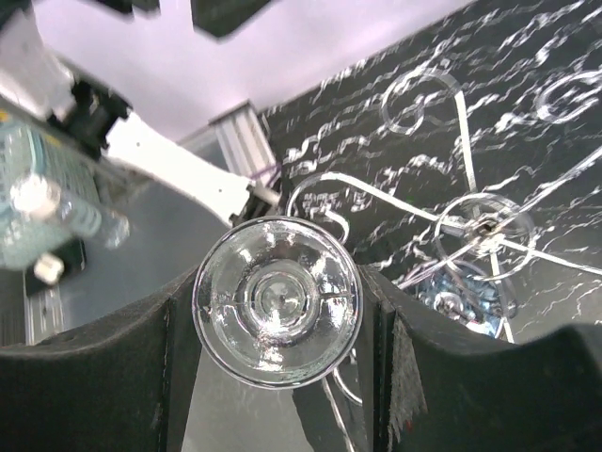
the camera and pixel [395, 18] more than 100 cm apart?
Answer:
No.
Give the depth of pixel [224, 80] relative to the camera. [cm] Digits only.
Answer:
68.5
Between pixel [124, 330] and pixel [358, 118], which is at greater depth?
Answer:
pixel [358, 118]
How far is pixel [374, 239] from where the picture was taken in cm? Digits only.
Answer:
58.0
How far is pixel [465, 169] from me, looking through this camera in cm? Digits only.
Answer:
57.8
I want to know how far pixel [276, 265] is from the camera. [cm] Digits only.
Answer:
12.5
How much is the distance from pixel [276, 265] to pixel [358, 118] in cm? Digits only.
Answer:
59.4
